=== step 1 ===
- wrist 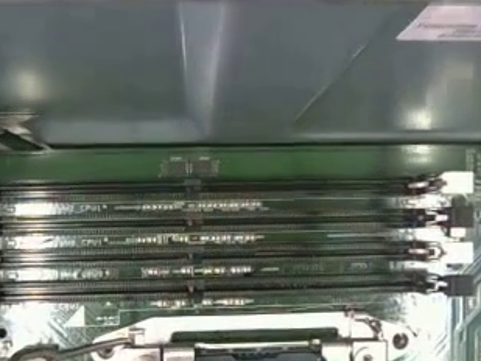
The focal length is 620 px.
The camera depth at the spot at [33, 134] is 18.8 cm.
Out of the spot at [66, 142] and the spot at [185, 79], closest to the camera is the spot at [185, 79].
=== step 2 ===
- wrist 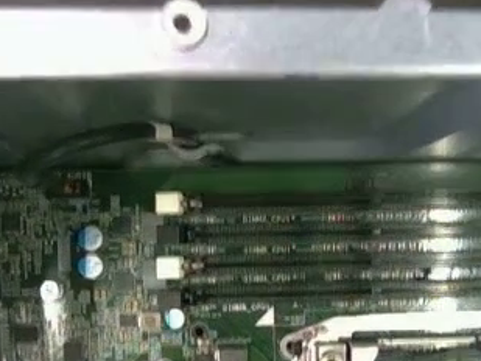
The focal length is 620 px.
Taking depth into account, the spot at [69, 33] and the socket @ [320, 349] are 16.8 cm apart.
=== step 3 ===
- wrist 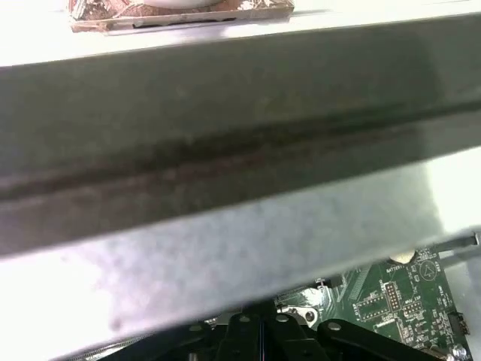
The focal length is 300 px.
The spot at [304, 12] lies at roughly 23.0 cm from the camera.
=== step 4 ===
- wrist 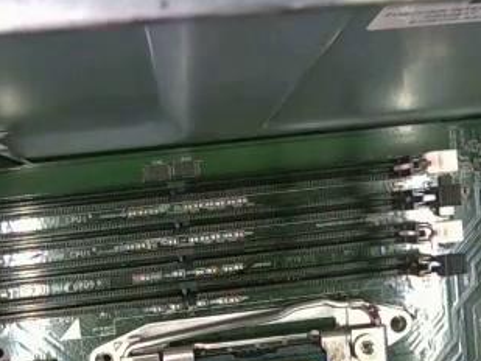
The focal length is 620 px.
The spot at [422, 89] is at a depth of 14.6 cm.
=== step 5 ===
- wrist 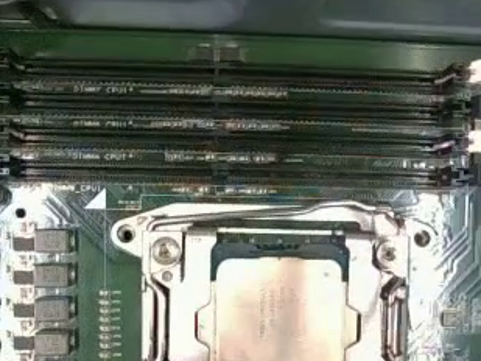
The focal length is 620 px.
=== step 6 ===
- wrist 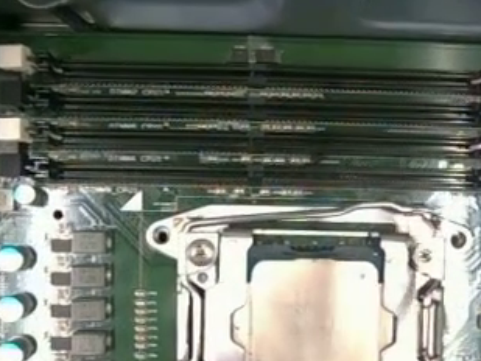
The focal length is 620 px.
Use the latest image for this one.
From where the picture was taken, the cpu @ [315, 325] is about 18.6 cm away.
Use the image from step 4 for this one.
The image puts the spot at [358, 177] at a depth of 19.6 cm.
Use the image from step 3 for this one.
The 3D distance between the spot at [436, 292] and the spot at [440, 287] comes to 0.5 cm.
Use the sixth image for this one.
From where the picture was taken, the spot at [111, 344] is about 19.0 cm away.
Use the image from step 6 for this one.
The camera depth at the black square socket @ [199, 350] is 18.7 cm.
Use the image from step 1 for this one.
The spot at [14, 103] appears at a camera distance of 15.5 cm.
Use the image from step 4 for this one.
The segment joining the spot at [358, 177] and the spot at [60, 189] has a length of 9.3 cm.
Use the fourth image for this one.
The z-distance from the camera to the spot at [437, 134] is 20.1 cm.
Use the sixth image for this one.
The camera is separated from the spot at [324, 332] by 18.5 cm.
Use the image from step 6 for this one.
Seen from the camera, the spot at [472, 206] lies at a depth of 19.9 cm.
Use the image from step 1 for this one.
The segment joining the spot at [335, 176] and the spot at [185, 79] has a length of 8.5 cm.
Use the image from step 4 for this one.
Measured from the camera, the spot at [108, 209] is 19.0 cm away.
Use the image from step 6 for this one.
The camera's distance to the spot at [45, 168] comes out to 18.2 cm.
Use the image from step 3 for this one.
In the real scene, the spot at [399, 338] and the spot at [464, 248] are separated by 9.0 cm, point to point.
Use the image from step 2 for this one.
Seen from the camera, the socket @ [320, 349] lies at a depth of 20.8 cm.
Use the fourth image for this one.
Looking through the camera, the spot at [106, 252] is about 19.0 cm away.
